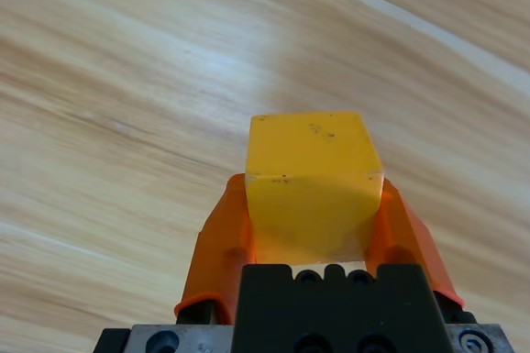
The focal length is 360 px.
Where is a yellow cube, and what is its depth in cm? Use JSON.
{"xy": [314, 170], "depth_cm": 11.2}
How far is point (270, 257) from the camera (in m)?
0.13
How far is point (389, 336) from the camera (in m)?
0.07
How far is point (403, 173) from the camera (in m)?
0.22
